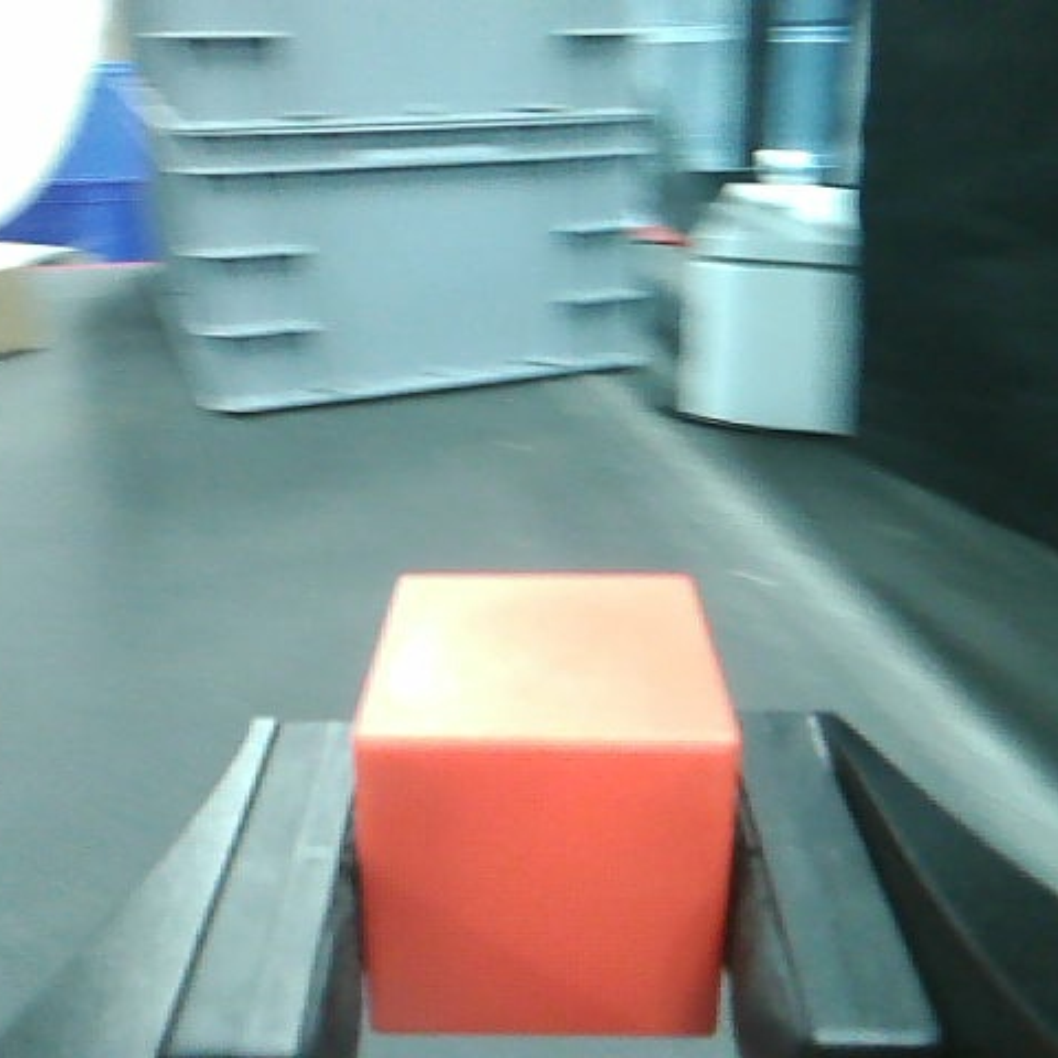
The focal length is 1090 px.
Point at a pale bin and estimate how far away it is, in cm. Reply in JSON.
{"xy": [772, 320], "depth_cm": 86.5}
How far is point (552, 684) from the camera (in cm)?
9.8
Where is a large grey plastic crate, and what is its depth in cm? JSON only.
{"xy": [389, 210], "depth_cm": 90.4}
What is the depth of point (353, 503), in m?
0.77
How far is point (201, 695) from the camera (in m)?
0.54
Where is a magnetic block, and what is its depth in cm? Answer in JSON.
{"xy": [547, 871], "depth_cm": 9.5}
